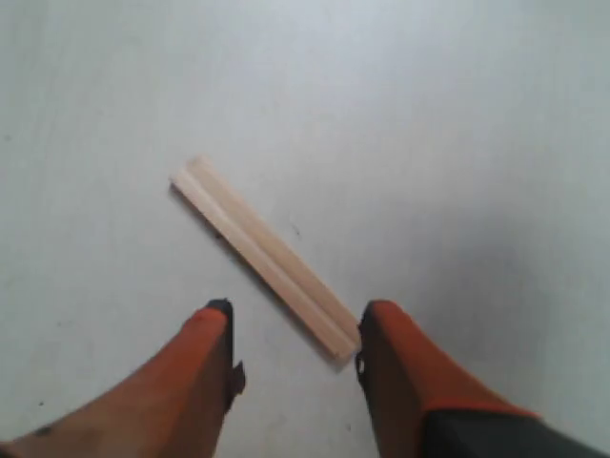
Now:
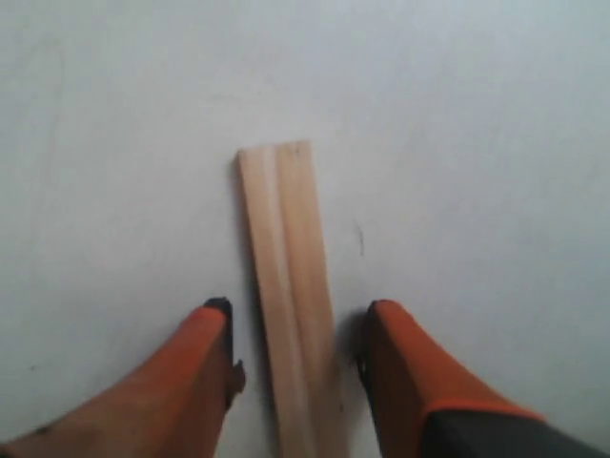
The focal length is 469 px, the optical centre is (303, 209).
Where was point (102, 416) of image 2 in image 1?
on the gripper
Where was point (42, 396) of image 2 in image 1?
hidden
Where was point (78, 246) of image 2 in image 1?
[134, 298]
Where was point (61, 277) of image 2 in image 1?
[130, 319]
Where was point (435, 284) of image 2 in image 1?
[333, 253]
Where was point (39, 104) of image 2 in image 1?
[95, 231]
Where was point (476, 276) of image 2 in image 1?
[353, 240]
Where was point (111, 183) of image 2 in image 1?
[142, 258]
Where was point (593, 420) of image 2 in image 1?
[454, 298]
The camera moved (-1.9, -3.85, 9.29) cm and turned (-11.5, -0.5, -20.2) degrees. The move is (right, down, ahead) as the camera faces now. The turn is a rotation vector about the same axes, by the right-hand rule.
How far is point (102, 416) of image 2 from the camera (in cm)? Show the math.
Same point in image 1: it moves with the camera, so can't triangulate
Depth by eye ≈ 6.7 cm
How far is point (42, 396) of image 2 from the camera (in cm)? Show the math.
Same point in image 1: hidden, so can't triangulate
Depth by eye ≈ 11.9 cm
